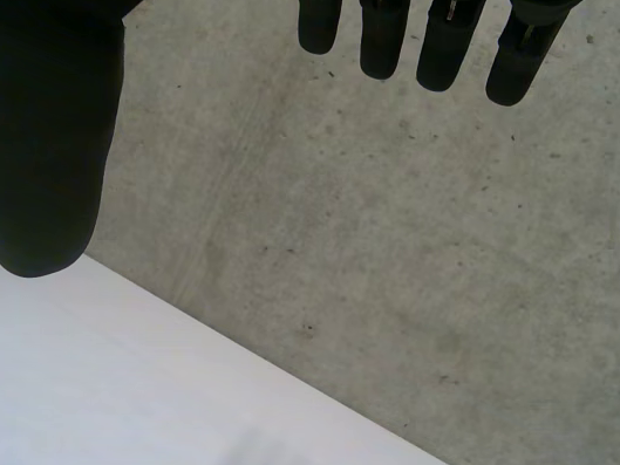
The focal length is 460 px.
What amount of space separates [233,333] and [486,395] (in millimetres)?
377

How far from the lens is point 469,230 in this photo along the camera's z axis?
0.636 meters

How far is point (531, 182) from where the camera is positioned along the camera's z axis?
2.022 ft

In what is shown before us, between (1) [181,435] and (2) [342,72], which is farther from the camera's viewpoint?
(2) [342,72]

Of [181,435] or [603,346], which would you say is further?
[603,346]

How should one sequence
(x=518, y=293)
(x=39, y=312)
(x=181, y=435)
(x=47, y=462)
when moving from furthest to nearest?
(x=518, y=293) → (x=39, y=312) → (x=181, y=435) → (x=47, y=462)

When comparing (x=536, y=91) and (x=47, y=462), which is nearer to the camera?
(x=47, y=462)

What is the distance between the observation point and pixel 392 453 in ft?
2.009

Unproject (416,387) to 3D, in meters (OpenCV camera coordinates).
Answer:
(0.152, 0.221, 0.663)

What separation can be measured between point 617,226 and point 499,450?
34.0 cm

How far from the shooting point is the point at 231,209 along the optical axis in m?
0.707

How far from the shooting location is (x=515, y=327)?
24.85 inches

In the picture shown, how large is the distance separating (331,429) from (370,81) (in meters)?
0.475

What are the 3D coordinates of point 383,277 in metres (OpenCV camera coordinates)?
(0.105, 0.064, 0.664)

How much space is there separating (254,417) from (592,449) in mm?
453

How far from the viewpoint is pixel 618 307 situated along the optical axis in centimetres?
60.3

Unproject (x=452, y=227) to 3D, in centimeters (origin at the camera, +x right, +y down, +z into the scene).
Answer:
(19.7, -0.6, 64.0)

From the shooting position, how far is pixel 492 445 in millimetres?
646

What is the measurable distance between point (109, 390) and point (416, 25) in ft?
1.946

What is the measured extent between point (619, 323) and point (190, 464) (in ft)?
1.808

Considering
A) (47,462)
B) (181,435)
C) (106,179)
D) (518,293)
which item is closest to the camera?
(47,462)

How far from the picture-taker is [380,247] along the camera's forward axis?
0.663m

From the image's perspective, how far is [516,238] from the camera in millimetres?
624
